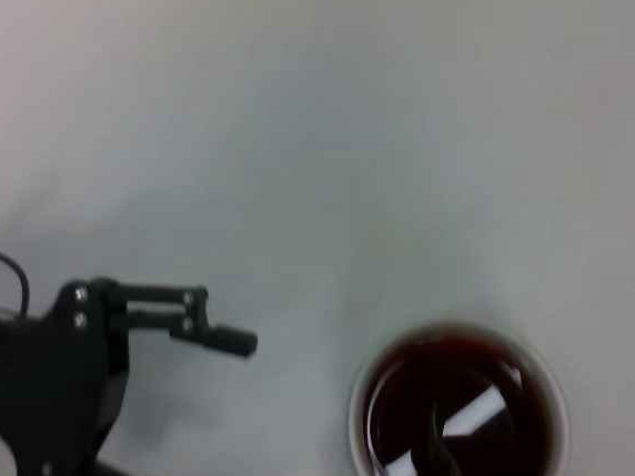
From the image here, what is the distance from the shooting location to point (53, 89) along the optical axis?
415 millimetres

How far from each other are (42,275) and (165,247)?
0.071 meters

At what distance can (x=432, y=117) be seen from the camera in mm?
373

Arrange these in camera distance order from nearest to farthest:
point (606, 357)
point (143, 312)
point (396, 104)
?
point (143, 312), point (606, 357), point (396, 104)

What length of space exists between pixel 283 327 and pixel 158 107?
15.5 cm

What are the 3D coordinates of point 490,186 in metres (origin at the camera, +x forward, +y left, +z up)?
(0.356, -0.091, 0.027)

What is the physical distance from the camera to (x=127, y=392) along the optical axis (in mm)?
352

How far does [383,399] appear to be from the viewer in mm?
307

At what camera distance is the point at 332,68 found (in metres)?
0.391

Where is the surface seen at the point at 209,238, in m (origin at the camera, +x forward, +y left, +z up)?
(0.371, 0.060, 0.000)

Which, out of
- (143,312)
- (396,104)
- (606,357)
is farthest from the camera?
(396,104)

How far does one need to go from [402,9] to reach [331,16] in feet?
0.137

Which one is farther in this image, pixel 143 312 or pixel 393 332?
pixel 393 332

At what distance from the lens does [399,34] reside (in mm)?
391

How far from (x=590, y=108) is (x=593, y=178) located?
0.040 meters

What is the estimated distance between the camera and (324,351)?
344 millimetres

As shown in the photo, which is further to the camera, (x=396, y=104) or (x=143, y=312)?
(x=396, y=104)

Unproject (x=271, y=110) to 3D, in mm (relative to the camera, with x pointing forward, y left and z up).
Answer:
(389, 27, 74)

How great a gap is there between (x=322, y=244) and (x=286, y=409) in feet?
0.288

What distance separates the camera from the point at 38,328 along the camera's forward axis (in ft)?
0.809

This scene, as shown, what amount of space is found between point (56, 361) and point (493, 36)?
11.23 inches

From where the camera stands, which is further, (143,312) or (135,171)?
(135,171)

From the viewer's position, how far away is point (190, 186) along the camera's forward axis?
1.255 feet
